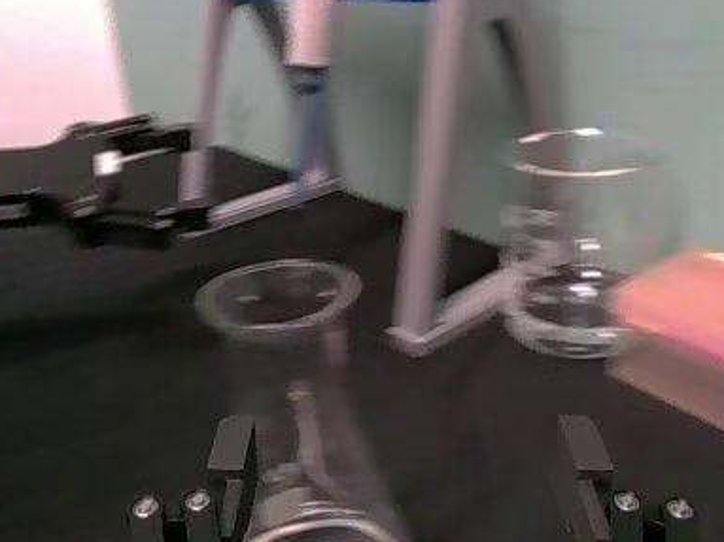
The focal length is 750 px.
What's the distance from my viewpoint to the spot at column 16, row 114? 1.054m
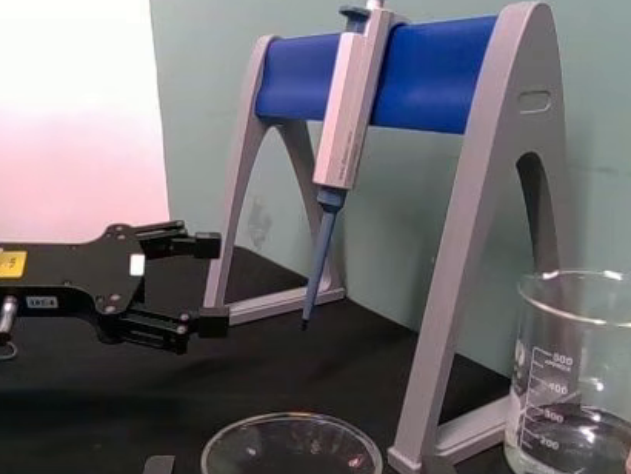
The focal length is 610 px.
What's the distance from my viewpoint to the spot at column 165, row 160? 1.085m
